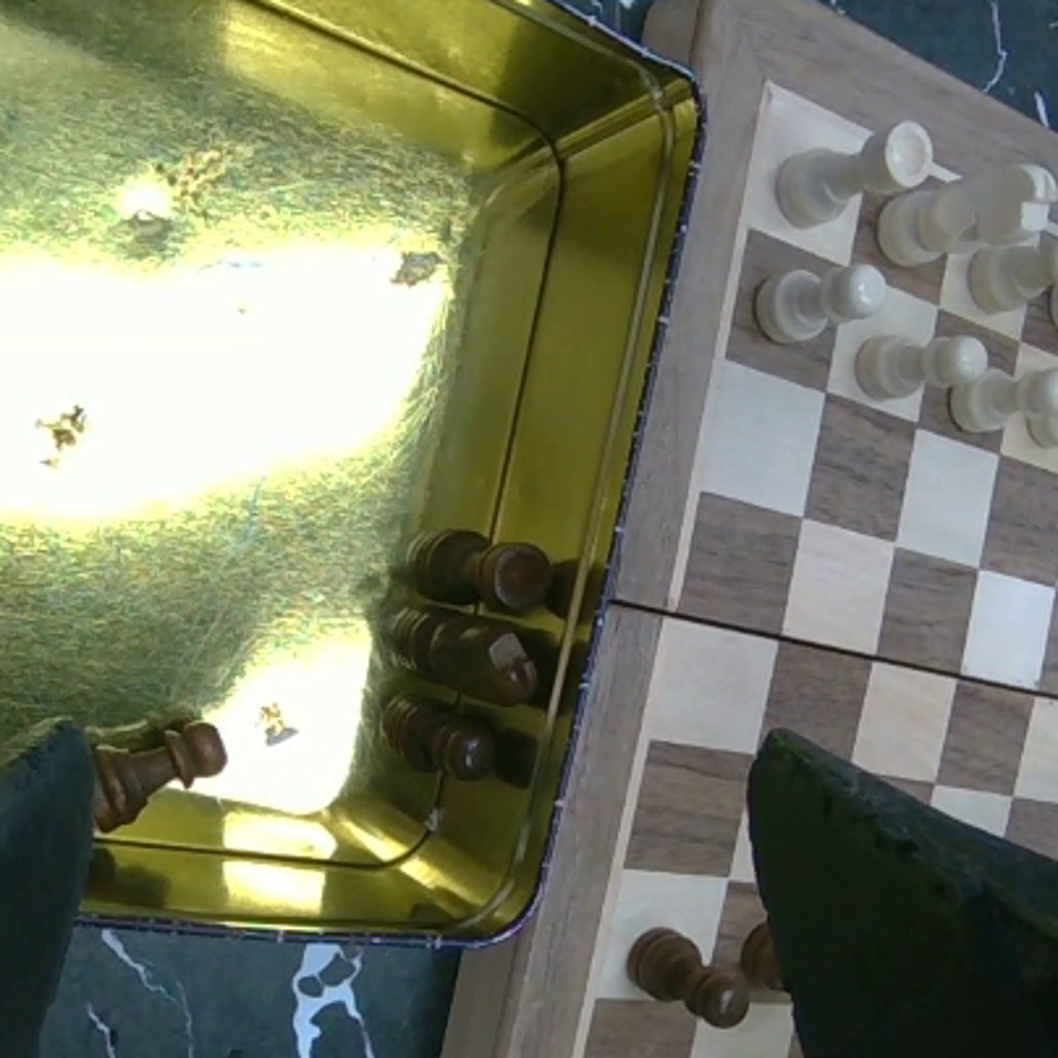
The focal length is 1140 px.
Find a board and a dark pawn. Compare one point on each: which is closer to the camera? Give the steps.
Board: pixel (915, 590), depth ≈ 28.1 cm
Dark pawn: pixel (666, 970), depth ≈ 25.2 cm
Depths: 25.2 < 28.1
Answer: dark pawn
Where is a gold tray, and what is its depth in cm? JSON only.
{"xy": [74, 297], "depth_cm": 21.2}
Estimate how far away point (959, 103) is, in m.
0.275
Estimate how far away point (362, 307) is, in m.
0.236
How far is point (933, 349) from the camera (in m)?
0.252
